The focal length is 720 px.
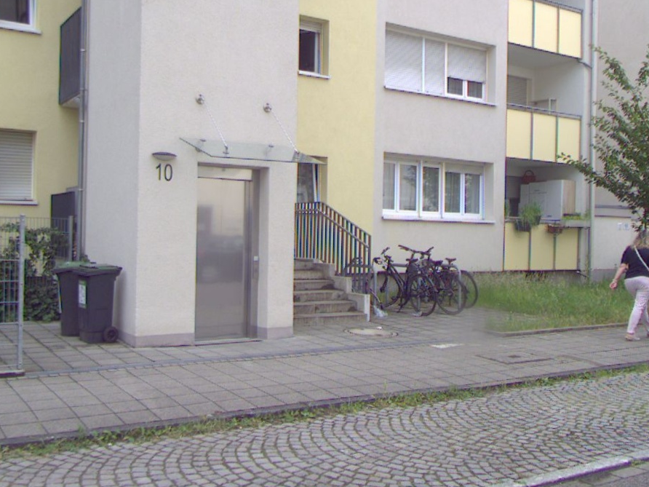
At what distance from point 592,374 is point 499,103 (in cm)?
1068

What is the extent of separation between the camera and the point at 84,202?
10204 millimetres

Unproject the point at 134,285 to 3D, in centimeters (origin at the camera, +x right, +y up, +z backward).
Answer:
(-233, -50, -866)

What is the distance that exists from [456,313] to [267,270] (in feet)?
13.2

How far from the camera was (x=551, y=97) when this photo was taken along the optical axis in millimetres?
20526

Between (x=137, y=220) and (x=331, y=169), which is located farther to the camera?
(x=331, y=169)

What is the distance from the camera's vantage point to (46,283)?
10.5 metres

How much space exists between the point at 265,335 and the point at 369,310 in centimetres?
298

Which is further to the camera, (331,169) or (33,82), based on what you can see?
(331,169)

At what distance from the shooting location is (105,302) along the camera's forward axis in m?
8.80

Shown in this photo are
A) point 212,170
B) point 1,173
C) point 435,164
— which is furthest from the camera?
point 435,164

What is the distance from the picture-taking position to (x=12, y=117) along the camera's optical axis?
11.5 meters

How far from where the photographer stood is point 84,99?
10.3 m

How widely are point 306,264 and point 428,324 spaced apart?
266 cm

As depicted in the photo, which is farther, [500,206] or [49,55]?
[500,206]

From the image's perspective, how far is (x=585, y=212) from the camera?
65.1 ft

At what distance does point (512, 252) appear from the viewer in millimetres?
18599

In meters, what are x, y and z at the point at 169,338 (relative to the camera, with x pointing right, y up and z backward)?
(-1.95, -1.15, -8.94)

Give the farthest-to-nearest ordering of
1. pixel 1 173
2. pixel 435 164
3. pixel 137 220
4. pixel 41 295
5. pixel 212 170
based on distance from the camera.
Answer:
pixel 435 164
pixel 1 173
pixel 41 295
pixel 212 170
pixel 137 220

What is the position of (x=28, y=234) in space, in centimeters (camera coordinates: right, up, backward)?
(-437, 13, -1032)

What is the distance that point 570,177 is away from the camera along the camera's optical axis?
788 inches

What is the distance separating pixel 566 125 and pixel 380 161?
6.14 m

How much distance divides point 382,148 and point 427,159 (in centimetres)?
156
